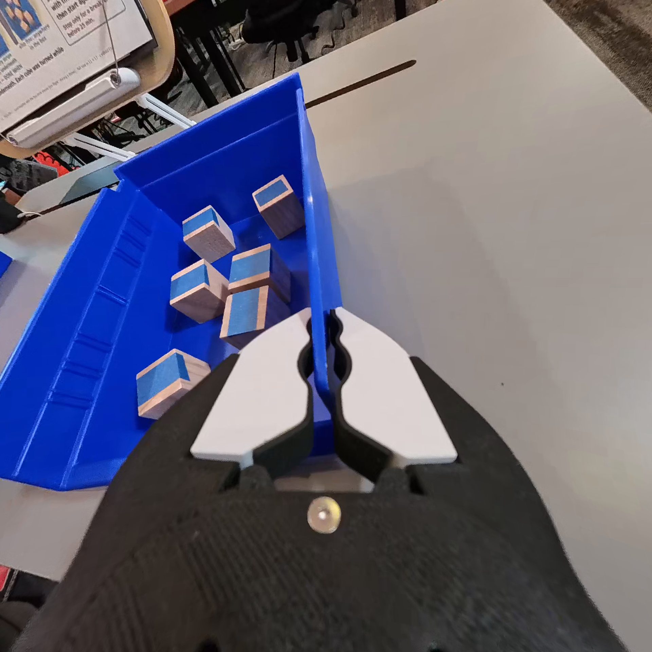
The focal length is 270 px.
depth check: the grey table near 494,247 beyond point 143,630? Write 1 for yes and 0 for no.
1
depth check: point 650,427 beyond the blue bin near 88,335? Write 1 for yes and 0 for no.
0
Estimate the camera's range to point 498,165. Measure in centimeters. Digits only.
24.4
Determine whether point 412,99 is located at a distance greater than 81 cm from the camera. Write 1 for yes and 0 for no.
0
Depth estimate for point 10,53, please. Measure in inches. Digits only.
12.2
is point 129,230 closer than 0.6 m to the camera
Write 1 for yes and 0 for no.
1
